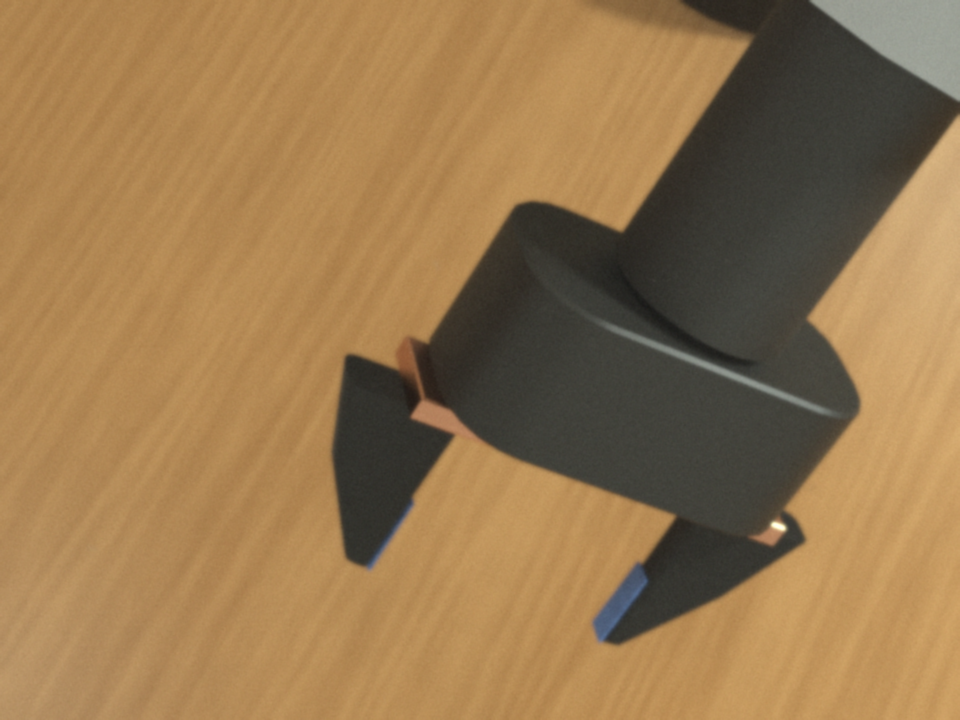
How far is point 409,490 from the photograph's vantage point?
0.440m

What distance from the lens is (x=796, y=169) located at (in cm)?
39.0

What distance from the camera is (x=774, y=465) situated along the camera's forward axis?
0.429 m

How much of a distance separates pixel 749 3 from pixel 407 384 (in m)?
0.306

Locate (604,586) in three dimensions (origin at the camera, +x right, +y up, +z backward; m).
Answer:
(0.040, -0.072, -0.630)

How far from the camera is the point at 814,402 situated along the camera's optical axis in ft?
1.387

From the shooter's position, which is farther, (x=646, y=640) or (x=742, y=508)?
(x=646, y=640)

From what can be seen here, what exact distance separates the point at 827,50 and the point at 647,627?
16.0cm

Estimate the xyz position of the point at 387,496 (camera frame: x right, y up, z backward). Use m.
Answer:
(-0.021, -0.030, -0.440)

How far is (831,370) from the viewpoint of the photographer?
1.451 ft

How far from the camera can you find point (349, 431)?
1.400 ft

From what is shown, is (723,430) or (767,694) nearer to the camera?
(723,430)

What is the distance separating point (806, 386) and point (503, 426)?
68 millimetres

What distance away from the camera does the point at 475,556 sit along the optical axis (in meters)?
0.634

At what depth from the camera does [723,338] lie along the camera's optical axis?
40.9 cm

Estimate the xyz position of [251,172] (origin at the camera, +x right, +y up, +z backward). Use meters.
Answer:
(-0.079, 0.065, -0.685)

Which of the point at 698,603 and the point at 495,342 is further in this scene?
the point at 698,603

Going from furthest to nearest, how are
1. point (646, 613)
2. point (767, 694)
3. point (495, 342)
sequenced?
point (767, 694) > point (646, 613) > point (495, 342)

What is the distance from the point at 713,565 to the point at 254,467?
0.719 feet

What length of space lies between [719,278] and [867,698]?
256 millimetres

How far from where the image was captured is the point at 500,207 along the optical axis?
26.73 inches

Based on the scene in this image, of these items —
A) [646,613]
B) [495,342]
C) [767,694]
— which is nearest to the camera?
[495,342]

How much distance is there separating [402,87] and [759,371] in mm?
306
